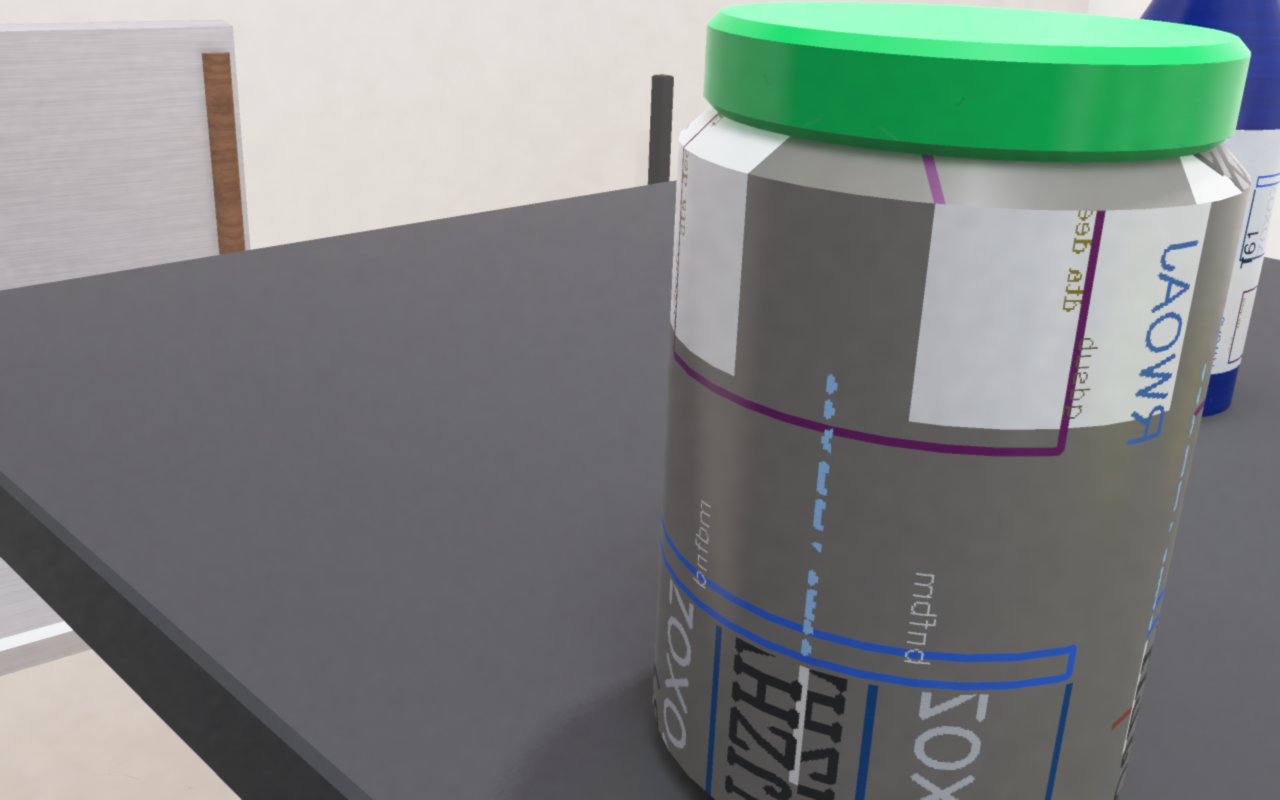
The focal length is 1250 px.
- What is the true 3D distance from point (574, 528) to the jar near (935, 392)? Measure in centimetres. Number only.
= 16.2
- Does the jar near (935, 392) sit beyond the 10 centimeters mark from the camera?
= Yes.
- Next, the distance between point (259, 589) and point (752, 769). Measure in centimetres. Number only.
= 13.3
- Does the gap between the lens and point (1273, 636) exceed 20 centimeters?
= Yes.
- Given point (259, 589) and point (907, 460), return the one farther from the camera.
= point (259, 589)
